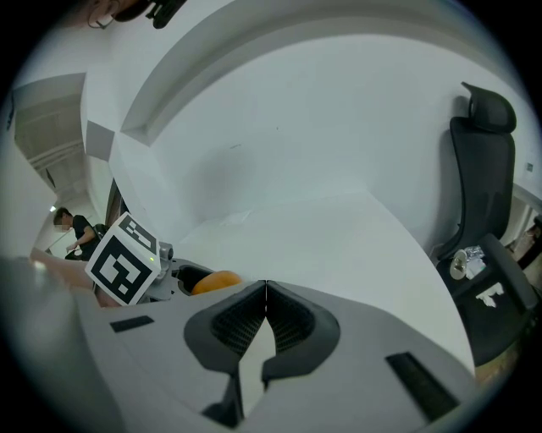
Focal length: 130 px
[request] I'm trying to figure out if point <284, 205> or point <314, 216> is closer to the camera. Which?
[reply] point <314, 216>
[request] For point <169, 158> and point <283, 131>, which is farther from the camera?
[reply] point <169, 158>
[request] Give me the depth of point <227, 246>. Answer in centimetres.
[reply] 38.3cm
[request] How far from the camera would you say point <194, 176> is in centimetres?
[reply] 56.4cm
[request] Is point <306, 141> at less than 20cm from the camera? (Y/N)
[reply] N
